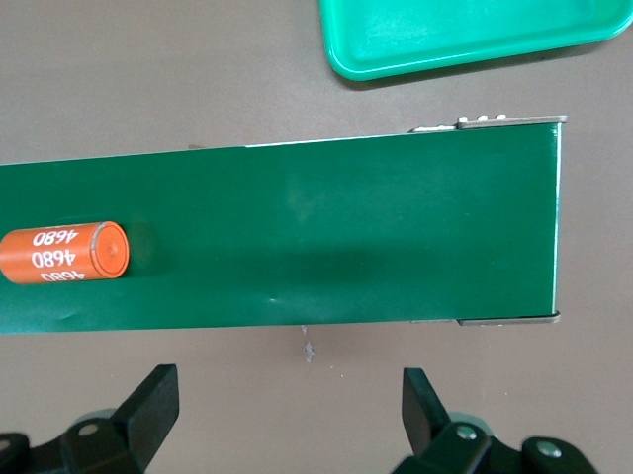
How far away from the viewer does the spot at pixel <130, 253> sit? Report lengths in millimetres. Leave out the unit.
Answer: 318
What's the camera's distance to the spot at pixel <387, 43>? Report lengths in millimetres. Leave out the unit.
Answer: 341
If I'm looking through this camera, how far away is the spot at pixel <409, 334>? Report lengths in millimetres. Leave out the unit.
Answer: 386
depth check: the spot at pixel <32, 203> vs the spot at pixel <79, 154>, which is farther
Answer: spot at pixel <79, 154>
